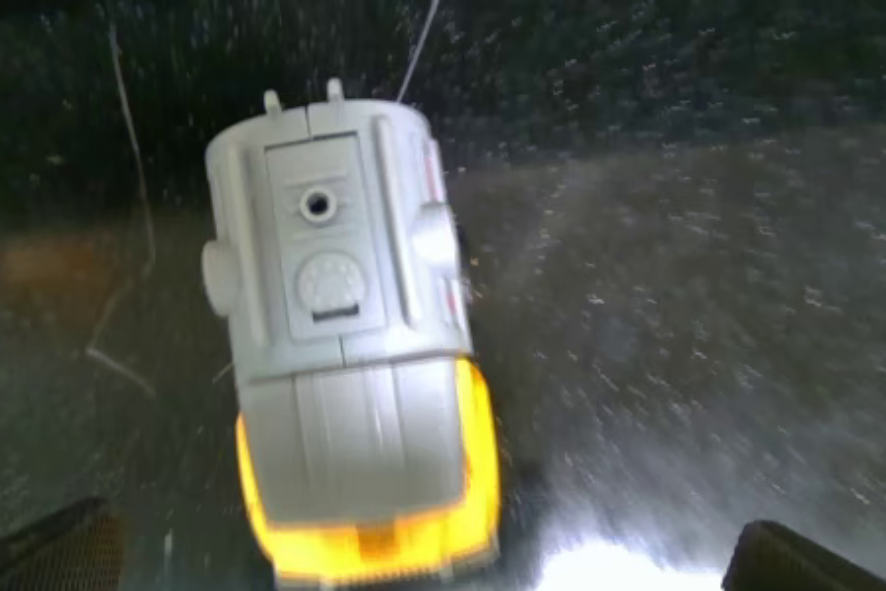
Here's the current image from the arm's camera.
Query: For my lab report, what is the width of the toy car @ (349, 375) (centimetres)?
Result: About 4.5 centimetres, judging by the image.
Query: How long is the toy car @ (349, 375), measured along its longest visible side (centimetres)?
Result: I'd say 9.7 centimetres.
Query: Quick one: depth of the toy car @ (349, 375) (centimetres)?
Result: It's 11.5 centimetres away.
